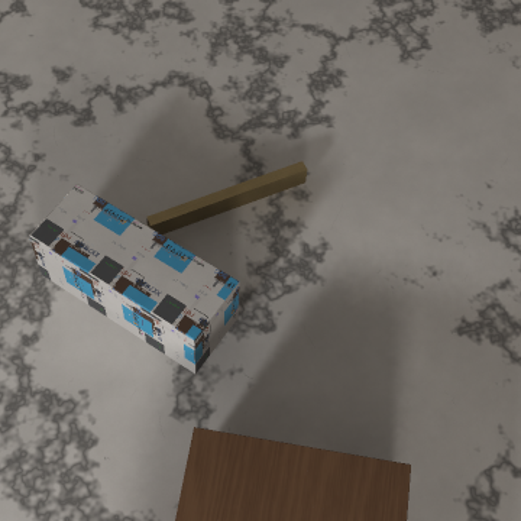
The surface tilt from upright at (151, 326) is 0°.
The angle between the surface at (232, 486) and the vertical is 90°.
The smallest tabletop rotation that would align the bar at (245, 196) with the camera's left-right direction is 25°.
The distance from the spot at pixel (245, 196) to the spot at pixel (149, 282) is 133 mm.
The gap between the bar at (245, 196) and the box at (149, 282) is 20 mm.
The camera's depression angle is 60°.
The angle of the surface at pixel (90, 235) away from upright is 90°.
